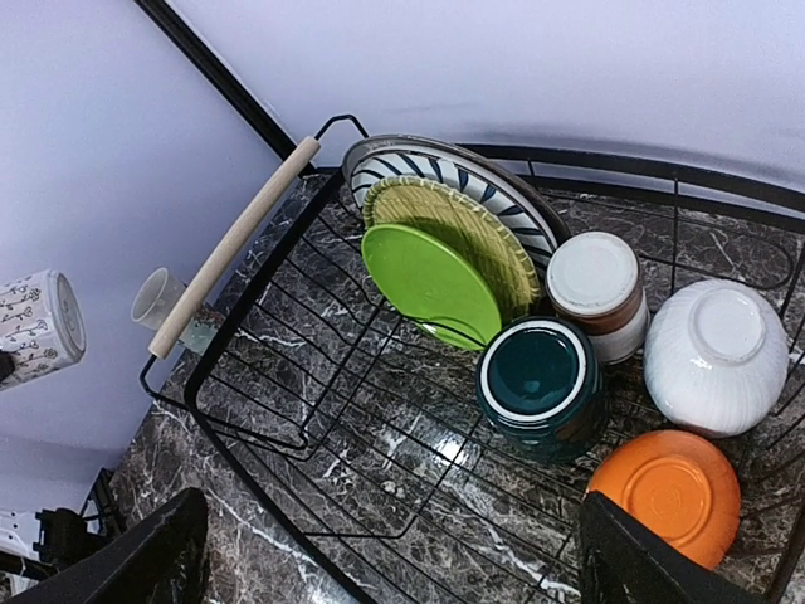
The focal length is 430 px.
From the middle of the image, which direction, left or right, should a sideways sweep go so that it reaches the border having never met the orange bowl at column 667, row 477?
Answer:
Left.
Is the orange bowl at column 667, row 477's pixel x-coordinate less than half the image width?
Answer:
No.
